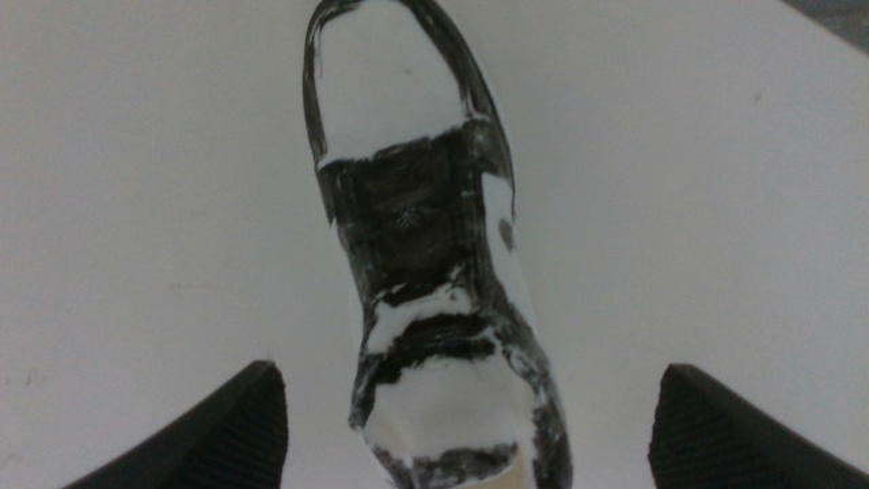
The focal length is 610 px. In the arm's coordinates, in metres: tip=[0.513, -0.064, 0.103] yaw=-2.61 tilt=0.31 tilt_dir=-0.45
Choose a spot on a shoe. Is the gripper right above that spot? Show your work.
Shoe: at (428, 258)
Spot straight below the gripper: (481, 370)
Error right in the image ≈ -0.015 m
Error up in the image ≈ 0.024 m
Image right, in the arm's axes = (cos(yaw), sin(yaw)) = (cos(-2.61), sin(-2.61)) = (-0.862, -0.507)
Image up, in the arm's axes = (-sin(yaw), cos(yaw)) = (0.507, -0.862)
Move = error right · image right + error up · image up = -0.015 · (-0.862, -0.507) + 0.024 · (0.507, -0.862) = (0.025, -0.013) m
Target = tip + move = (0.513, -0.064) + (0.025, -0.013) = (0.538, -0.077) m
Length of the move = √(0.025² + (-0.013)²) = 0.028 m
Lined up (within 0.02 m)? 0.028 ≥ 0.02, so no
